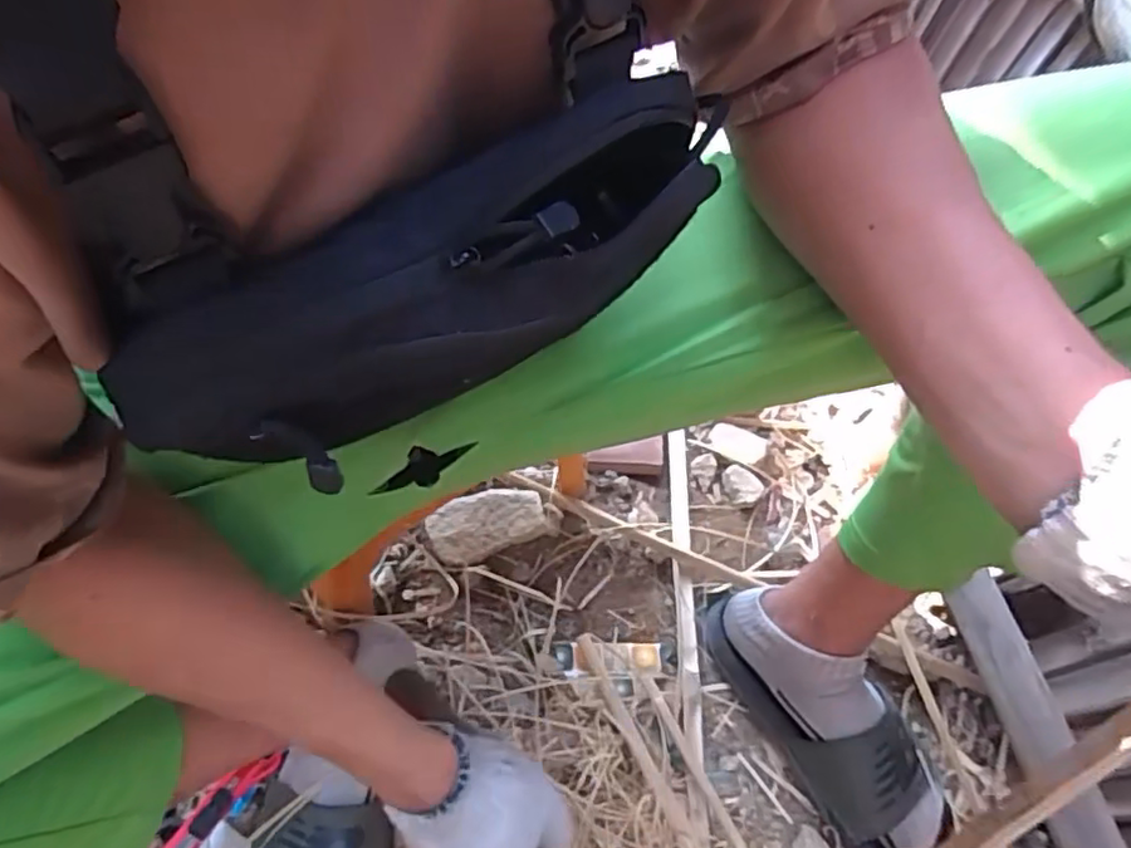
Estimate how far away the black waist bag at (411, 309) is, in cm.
26.4
